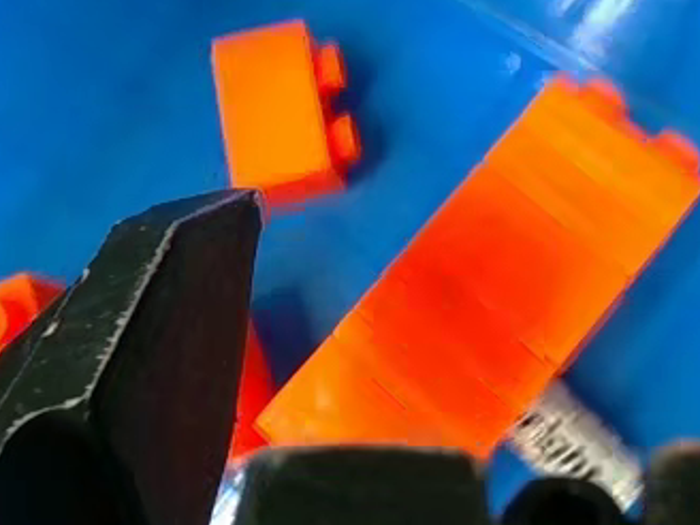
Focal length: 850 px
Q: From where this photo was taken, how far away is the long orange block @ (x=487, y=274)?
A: Approximately 129 mm.
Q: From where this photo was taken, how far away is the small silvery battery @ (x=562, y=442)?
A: Approximately 141 mm.
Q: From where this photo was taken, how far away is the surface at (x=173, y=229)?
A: Approximately 77 mm.
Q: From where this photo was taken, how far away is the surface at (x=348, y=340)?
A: Approximately 131 mm.
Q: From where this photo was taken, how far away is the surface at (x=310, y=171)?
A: Approximately 155 mm.
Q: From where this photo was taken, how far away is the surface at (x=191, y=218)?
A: Approximately 81 mm.
